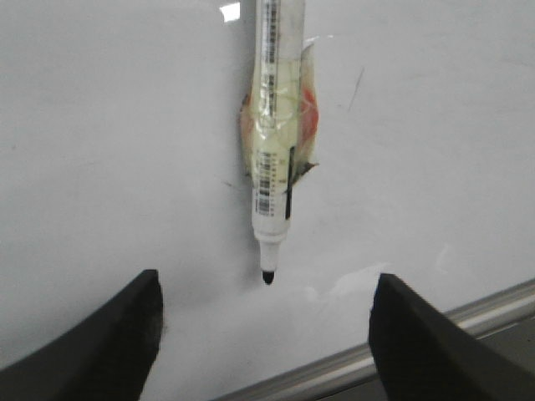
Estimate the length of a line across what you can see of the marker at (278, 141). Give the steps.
Real span ≈ 1.6 cm
Edges: (252, 141), (297, 142)
Span in pixels = √((297 - 252)² + (142 - 141)²) = 45 px
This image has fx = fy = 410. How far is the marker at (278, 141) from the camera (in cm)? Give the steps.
Depth = focal length × real span / span in pixels = 410 × 1.6 / 45 = 14.6 cm
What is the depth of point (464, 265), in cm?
20.5
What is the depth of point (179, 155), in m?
0.16
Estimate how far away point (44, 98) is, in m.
0.14
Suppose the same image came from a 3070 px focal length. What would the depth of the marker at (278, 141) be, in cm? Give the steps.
Depth = focal length × real span / span in pixels = 3070 × 1.6 / 45 = 109.2 cm
